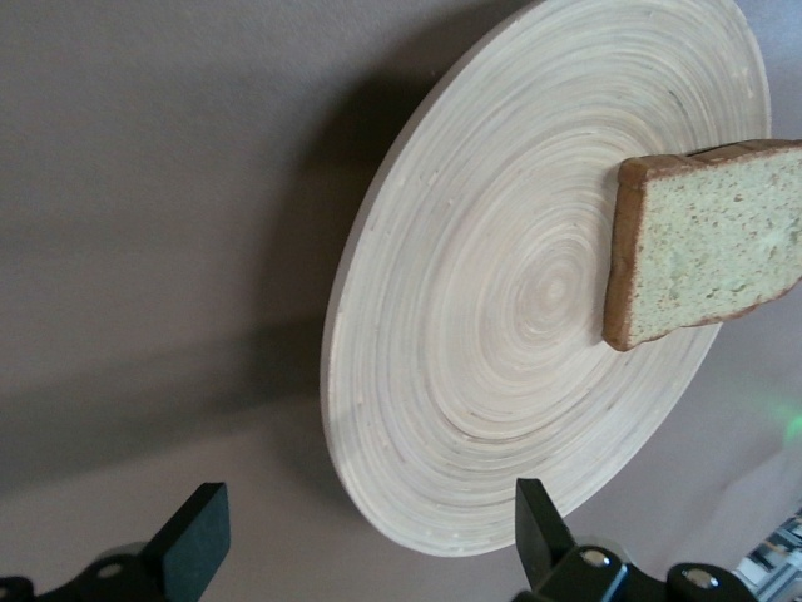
Suppose the right side of the image were blacked out. Would the bread @ (708, 245) be hidden?

yes

With the least rotation, the arm should get the bread @ (708, 245) off the edge of the image. Should the camera yaw right or left?

left

